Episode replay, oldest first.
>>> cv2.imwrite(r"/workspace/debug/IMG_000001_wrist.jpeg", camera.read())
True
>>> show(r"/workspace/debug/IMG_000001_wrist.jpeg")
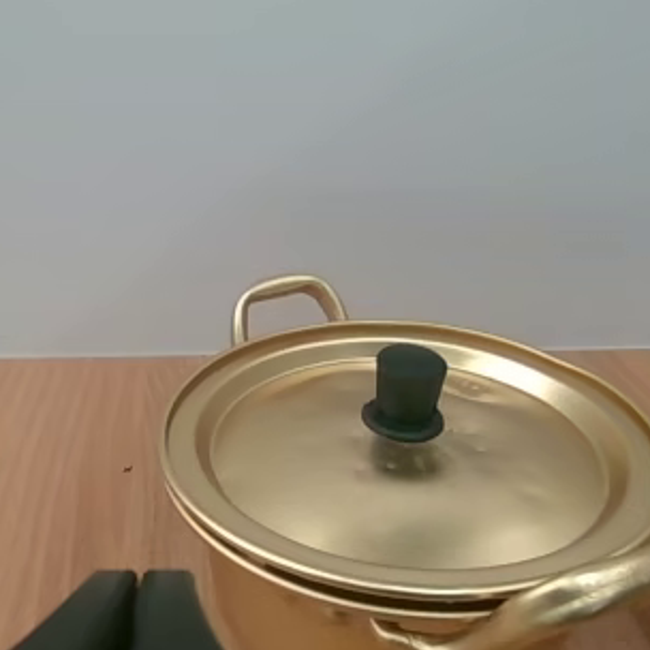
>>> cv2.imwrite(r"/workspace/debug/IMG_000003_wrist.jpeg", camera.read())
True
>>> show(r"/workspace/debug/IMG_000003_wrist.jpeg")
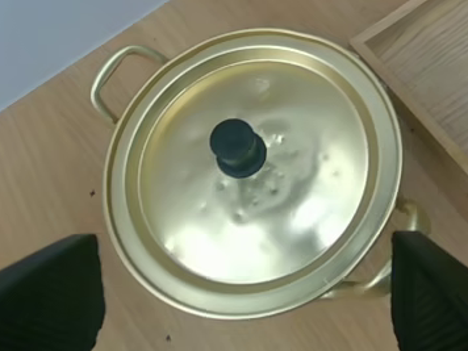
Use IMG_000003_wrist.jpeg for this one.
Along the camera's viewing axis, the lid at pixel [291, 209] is 26.7 cm out.
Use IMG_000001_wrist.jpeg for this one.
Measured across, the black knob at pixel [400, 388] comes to 2.1 cm.
